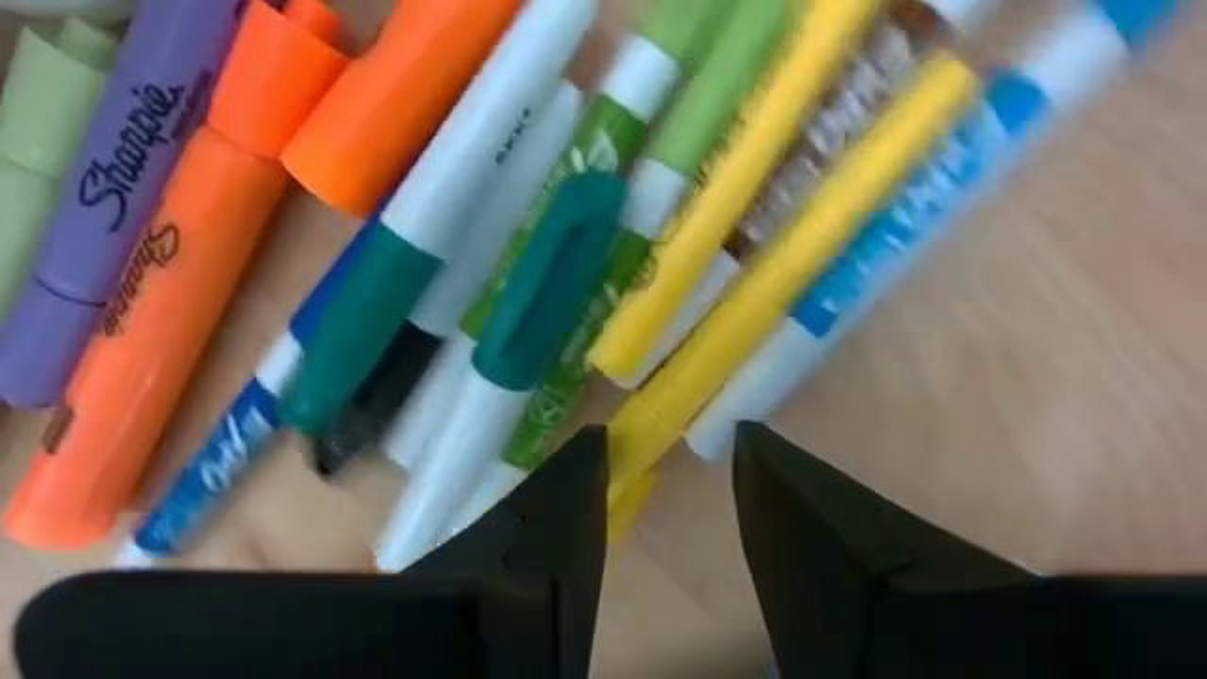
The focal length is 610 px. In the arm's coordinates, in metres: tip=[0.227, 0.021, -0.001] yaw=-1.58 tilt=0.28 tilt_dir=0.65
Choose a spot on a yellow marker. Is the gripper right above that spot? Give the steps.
Yellow marker: pixel (647, 425)
Spot straight below the gripper: (666, 446)
Error right in the picture ≈ -0.003 m
Error up in the picture ≈ 0.005 m
Picture right, in the arm's axes = (cos(yaw), sin(yaw)) = (cos(-1.58), sin(-1.58)) = (-0.009, -1.000)
Picture up, in the arm's axes = (-sin(yaw), cos(yaw)) = (1.000, -0.009)
Move = error right · picture right + error up · picture up = -0.003 · (-0.009, -1.000) + 0.005 · (1.000, -0.009) = (0.005, 0.003) m
Target = tip + move = (0.227, 0.021) + (0.005, 0.003) = (0.232, 0.024) m
Distance to move = √(0.005² + 0.003²) = 0.006 m
Lined up (within 0.02 m)? 0.006 < 0.02, so yes
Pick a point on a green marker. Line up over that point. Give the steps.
Green marker: pixel (698, 121)
Spot straight below the gripper: (666, 446)
Error right in the picture ≈ 0.004 m
Error up in the picture ≈ 0.056 m
Picture right, in the arm's axes = (cos(yaw), sin(yaw)) = (cos(-1.58), sin(-1.58)) = (-0.009, -1.000)
Picture up, in the arm's axes = (-sin(yaw), cos(yaw)) = (1.000, -0.009)
Move = error right · picture right + error up · picture up = 0.004 · (-0.009, -1.000) + 0.056 · (1.000, -0.009) = (0.056, -0.005) m
Target = tip + move = (0.227, 0.021) + (0.056, -0.005) = (0.283, 0.016) m
Distance to move = √(0.056² + (-0.005)²) = 0.056 m
Lined up before moving (within 0.02 m)? 0.056 ≥ 0.02, so no
